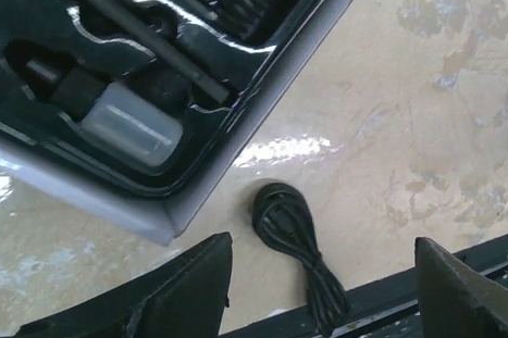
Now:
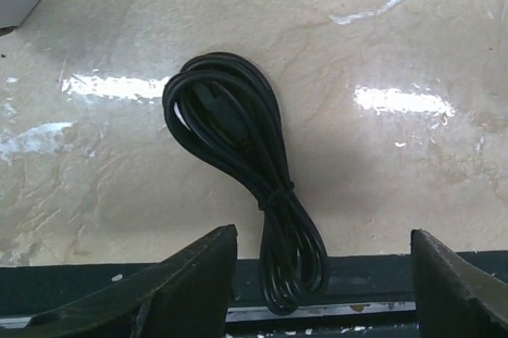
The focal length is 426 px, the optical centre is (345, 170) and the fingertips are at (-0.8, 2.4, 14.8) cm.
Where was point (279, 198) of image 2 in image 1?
[318, 262]
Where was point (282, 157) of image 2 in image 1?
[316, 236]
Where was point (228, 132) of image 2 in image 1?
[285, 229]
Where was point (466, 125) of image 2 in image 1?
[404, 191]
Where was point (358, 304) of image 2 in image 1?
[352, 323]
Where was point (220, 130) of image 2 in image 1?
[281, 230]
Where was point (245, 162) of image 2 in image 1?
[295, 245]
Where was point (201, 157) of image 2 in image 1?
[276, 249]
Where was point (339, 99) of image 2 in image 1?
[337, 193]
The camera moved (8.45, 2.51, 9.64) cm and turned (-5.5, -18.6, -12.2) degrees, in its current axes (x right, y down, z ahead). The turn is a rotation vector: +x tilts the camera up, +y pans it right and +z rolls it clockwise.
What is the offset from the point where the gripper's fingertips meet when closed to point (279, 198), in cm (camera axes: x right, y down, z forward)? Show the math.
In image 1: (318, 262)
Lens distortion: small
With the camera's turn undone = (318, 262) rotated by (5.5, 18.6, 12.2) degrees = (442, 229)
Shift in x = 442 − 279 = 163 px
Pixels from centre = 442 − 345 = 97 px
Depth = (focal length × move right − pixels from centre × move ahead) ÷ shift = (426 × 8.45 − 97 × 9.64) ÷ 163 = (3599.7 − 935.08) ÷ 163 = 2664.62 ÷ 163 = 16.3 cm
Right of the camera = (x − centre x) × depth ÷ focal length = (279 − 345) × 16.3 ÷ 426 = -2.5 cm
Down from the camera = (y − centre y) × depth ÷ focal length = (198 − 170) × 16.3 ÷ 426 = 1.1 cm
Offset = (right, down, depth) − fingertips = (-2.5, 1.1, 16.3) − (-0.8, 2.4, 14.8) = (-1.7, -1.3, 1.5) cm
Between the fingers? no
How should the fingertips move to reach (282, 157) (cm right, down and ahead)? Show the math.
In image 1: (316, 236)
Lens distortion: small
With the camera's turn undone = (316, 236) rotated by (5.5, 18.6, 12.2) degrees = (446, 203)
Shift in x = 446 − 282 = 164 px
Pixels from centre = 446 − 345 = 101 px
Depth = (focal length × move right − pixels from centre × move ahead) ÷ shift = (426 × 8.45 − 101 × 9.64) ÷ 164 = (3599.7 − 973.64) ÷ 164 = 2626.06 ÷ 164 = 16.0 cm
Right of the camera = (x − centre x) × depth ÷ focal length = (282 − 345) × 16.0 ÷ 426 = -2.4 cm
Down from the camera = (y − centre y) × depth ÷ focal length = (157 − 170) × 16.0 ÷ 426 = -0.5 cm
Offset = (right, down, depth) − fingertips = (-2.4, -0.5, 16.0) − (-0.8, 2.4, 14.8) = (-1.6, -2.9, 1.2) cm
Between the fingers? no
